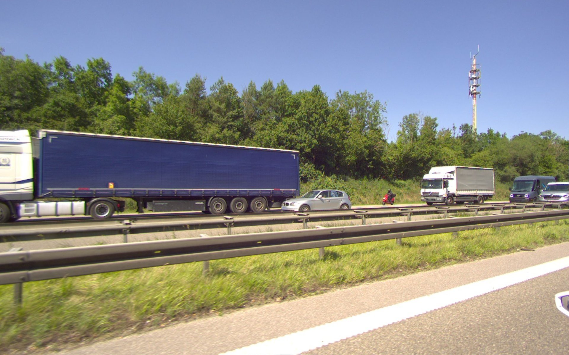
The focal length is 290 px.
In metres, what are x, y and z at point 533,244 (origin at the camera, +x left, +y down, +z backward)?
(-5.98, 1.51, -7.06)

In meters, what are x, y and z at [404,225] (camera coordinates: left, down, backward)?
(-2.31, 0.87, -5.72)

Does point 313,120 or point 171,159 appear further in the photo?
point 313,120

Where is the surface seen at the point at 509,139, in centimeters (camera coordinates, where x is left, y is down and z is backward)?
(-4775, -818, -6240)

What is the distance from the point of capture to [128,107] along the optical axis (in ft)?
98.4

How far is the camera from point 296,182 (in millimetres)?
19618

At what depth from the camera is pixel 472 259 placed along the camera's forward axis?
5.64m

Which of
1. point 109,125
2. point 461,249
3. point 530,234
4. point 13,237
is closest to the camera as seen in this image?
point 13,237

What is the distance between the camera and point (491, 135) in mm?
74123

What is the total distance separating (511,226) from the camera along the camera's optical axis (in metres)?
8.07

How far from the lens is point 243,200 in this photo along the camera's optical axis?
17.8m

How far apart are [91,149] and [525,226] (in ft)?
56.1

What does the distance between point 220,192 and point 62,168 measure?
7.50 metres

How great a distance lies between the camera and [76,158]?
13.5 metres

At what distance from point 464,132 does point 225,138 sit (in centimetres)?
5293

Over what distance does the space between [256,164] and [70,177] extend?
945 centimetres

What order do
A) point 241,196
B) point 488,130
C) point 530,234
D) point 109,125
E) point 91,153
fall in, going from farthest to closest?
point 488,130, point 109,125, point 241,196, point 91,153, point 530,234

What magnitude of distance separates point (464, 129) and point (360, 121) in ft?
101

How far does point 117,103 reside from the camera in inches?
1112

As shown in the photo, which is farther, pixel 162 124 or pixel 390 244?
pixel 162 124

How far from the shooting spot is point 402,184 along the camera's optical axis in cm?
4193

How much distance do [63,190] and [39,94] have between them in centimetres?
2422

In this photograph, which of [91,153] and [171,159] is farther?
[171,159]
